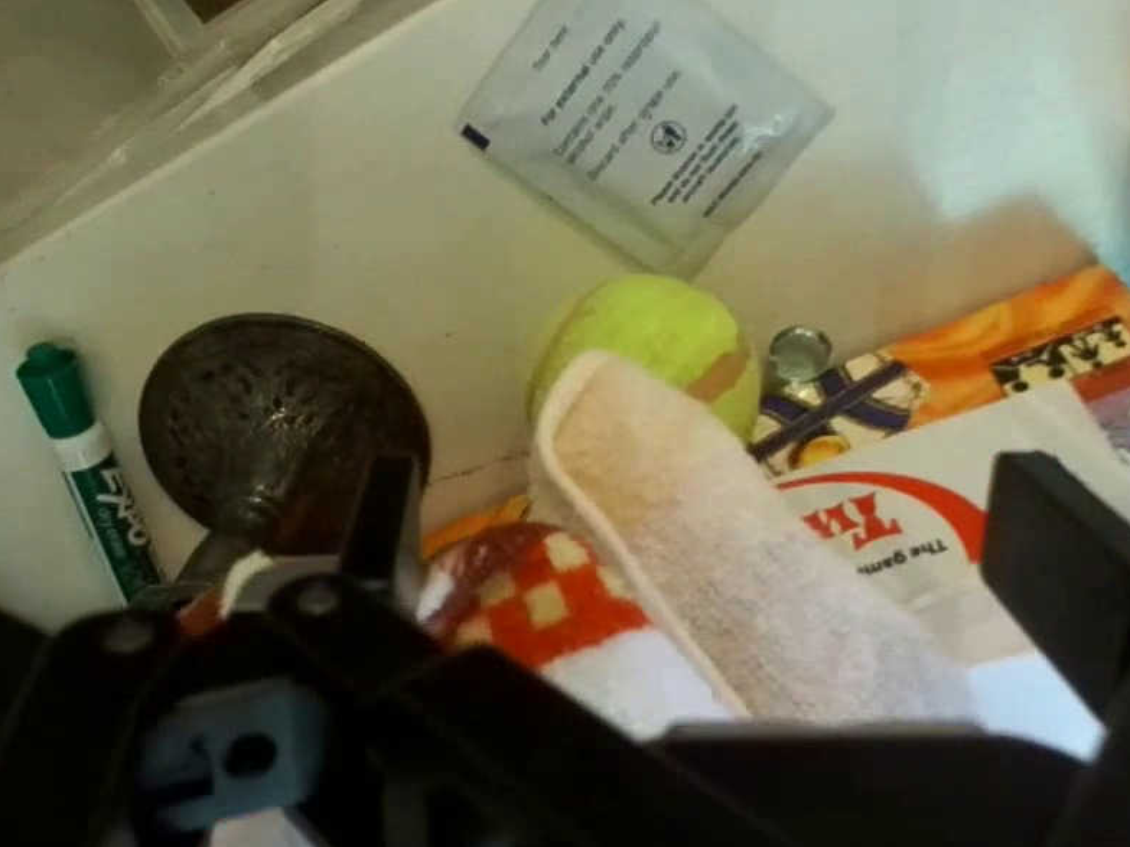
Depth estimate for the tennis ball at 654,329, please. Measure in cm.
25.4
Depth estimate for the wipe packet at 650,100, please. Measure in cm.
27.6
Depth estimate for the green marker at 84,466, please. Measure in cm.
32.9
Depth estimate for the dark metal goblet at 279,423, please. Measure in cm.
31.7
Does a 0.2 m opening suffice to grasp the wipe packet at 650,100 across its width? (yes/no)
Yes
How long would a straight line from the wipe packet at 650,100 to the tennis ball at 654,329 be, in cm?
6.4
